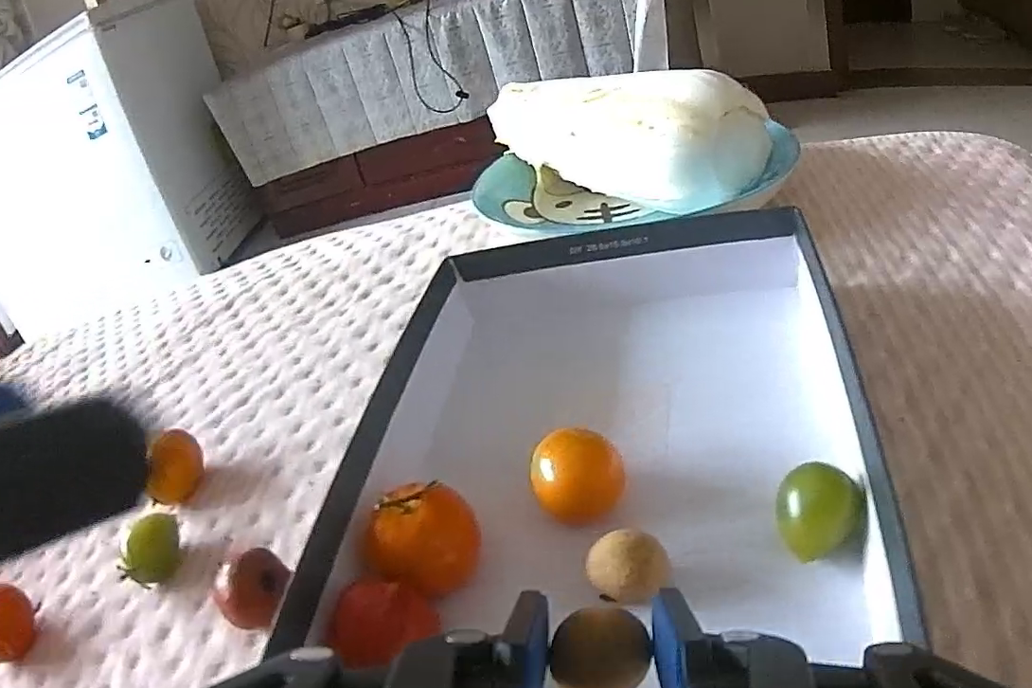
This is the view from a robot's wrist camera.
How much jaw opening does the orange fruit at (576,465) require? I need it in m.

0.032m

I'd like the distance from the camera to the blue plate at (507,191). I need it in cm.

44.2cm

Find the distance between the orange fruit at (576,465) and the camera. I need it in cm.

22.7cm

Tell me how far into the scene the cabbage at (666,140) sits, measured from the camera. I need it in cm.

34.8cm

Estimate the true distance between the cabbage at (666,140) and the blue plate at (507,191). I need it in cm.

13.4cm

